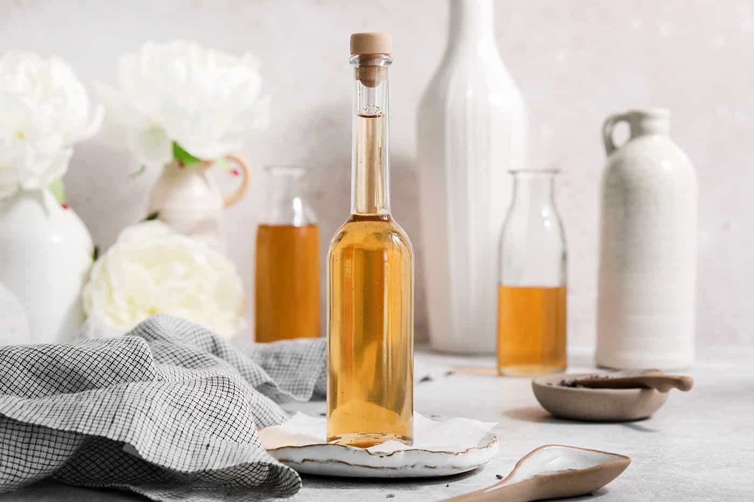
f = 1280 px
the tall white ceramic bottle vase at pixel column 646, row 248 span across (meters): 0.08
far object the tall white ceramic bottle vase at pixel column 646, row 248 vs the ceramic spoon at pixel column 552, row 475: tall white ceramic bottle vase
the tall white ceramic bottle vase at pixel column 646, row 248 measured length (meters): 0.21
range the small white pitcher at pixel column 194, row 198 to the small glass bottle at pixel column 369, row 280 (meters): 0.47
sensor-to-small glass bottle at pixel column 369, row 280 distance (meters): 0.70
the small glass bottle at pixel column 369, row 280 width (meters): 0.05
